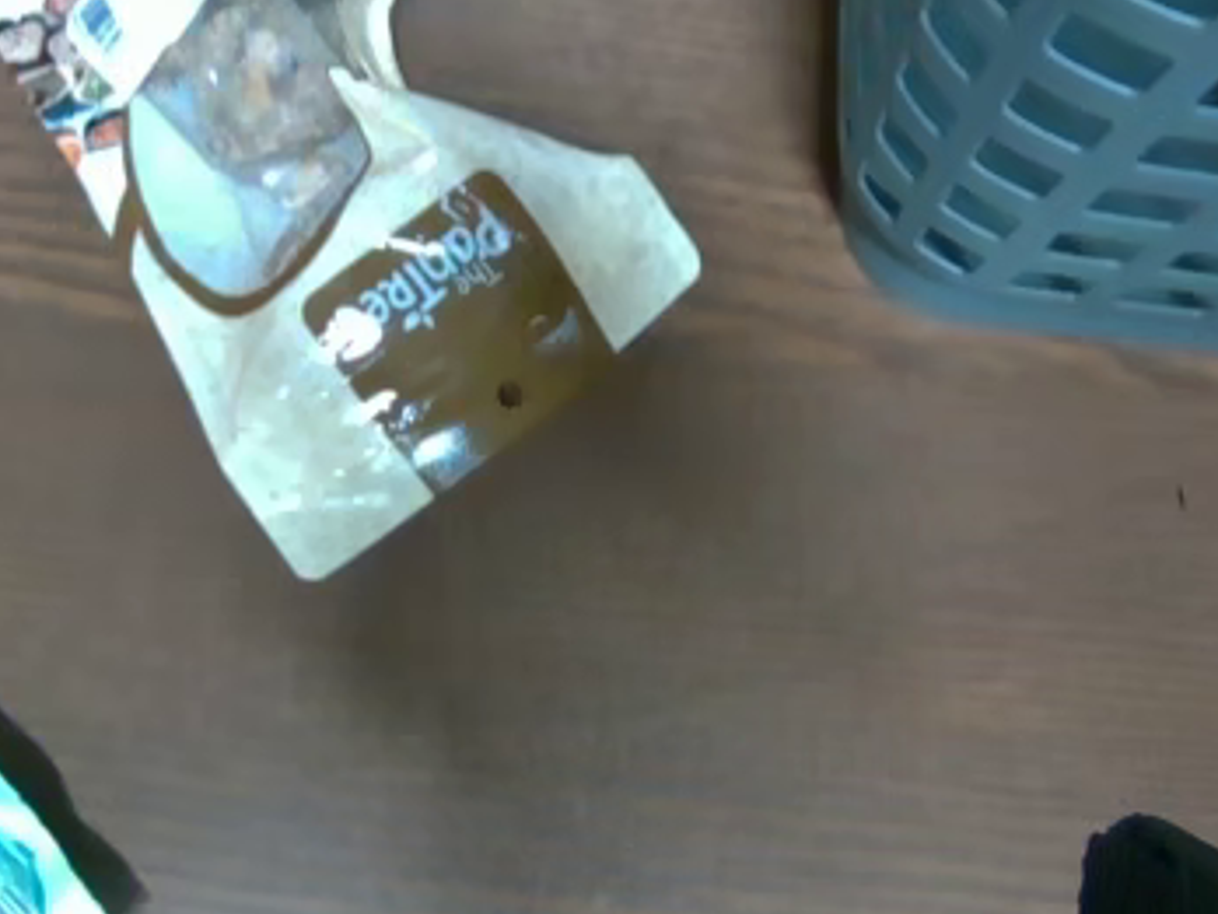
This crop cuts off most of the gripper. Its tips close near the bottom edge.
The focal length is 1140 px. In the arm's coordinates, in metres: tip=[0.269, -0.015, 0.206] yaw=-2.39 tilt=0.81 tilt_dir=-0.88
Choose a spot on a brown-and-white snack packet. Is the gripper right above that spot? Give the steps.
Brown-and-white snack packet: pixel (407, 264)
Where the gripper would land: (470, 878)
Offset right in the picture ≈ -0.022 m
Offset up in the picture ≈ 0.159 m
Picture right, in the arm's axes = (cos(yaw), sin(yaw)) = (cos(-2.39), sin(-2.39)) = (-0.731, -0.683)
Picture up, in the arm's axes = (-sin(yaw), cos(yaw)) = (0.683, -0.731)
Move = offset right × picture right + offset up × picture up = -0.022 × (-0.731, -0.683) + 0.159 × (0.683, -0.731) = (0.125, -0.101) m
Goal = tip + move = (0.269, -0.015) + (0.125, -0.101) = (0.394, -0.116) m
Distance to move = √(0.125² + (-0.101)²) = 0.161 m
Lined up (within 0.02 m)? 0.161 ≥ 0.02, so no
